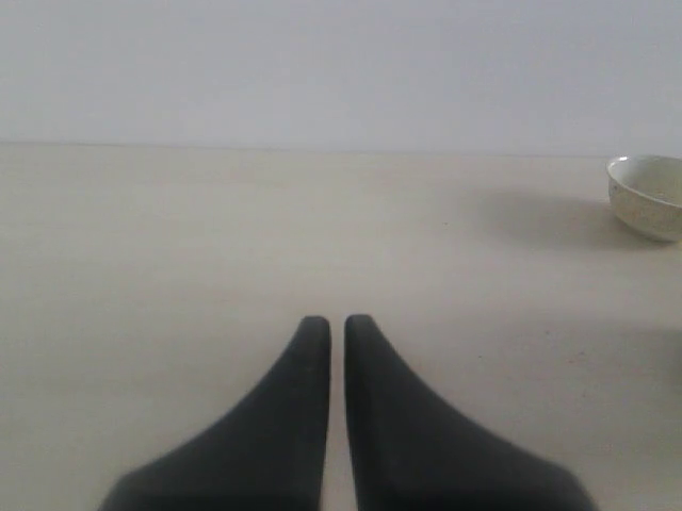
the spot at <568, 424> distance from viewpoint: 336 millimetres
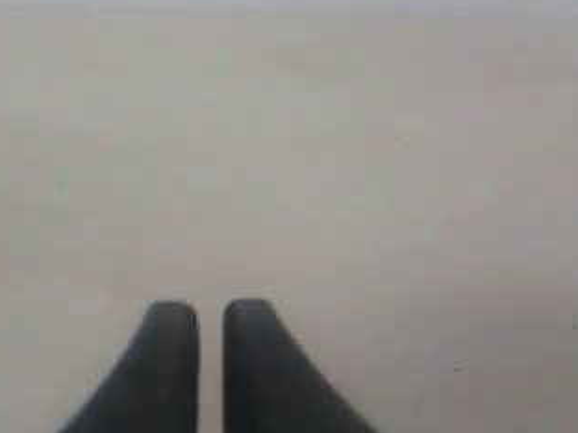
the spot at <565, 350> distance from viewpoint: 411 millimetres
